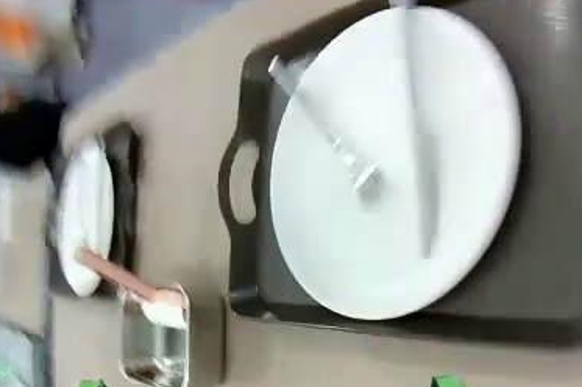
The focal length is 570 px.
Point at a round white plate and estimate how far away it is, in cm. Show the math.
Location: (351, 250)
Endpoints: (352, 317), (436, 10)
Span in pixels = √((436 − 352)² + (317 − 10)²) = 318 px
True span ≈ 25.7 cm
Depth = focal length × true span ÷ span in pixels = 570 × 25.7 ÷ 318 = 46.1 cm
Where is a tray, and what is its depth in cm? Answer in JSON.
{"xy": [539, 287], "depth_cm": 35.2}
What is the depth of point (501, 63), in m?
0.374
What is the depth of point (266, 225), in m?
0.592
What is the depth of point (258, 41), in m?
0.636
